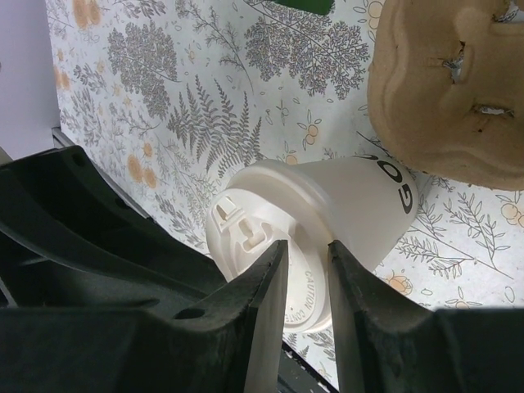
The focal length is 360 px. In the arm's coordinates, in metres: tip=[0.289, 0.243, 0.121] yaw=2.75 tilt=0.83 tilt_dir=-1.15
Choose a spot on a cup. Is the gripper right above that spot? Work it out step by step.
Cup: pixel (309, 204)
Spot straight below the gripper: (349, 220)
Gap right in the picture ≈ -0.005 m
Gap up in the picture ≈ 0.015 m
Picture right, in the arm's axes = (cos(yaw), sin(yaw)) = (cos(2.75), sin(2.75)) = (-0.924, 0.382)
Picture up, in the arm's axes = (-sin(yaw), cos(yaw)) = (-0.382, -0.924)
Move = gap right × picture right + gap up × picture up = -0.005 × (-0.924, 0.382) + 0.015 × (-0.382, -0.924) = (-0.001, -0.016) m
Goal = tip + move = (0.289, 0.243) + (-0.001, -0.016) = (0.288, 0.227) m
Distance to move = √((-0.001)² + (-0.016)²) = 0.016 m
Lined up (within 0.02 m)? 0.016 < 0.02, so yes
